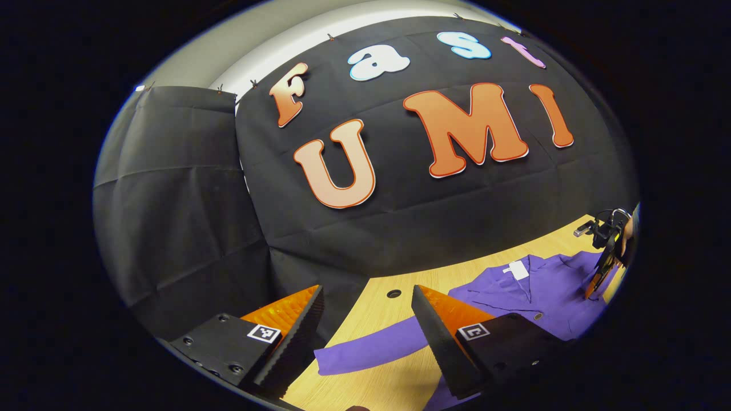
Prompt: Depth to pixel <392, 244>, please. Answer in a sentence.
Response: That's 36.1cm.

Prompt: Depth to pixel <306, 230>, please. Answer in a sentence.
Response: That's 42.3cm.

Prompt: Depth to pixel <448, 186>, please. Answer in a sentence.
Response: That's 27.7cm.

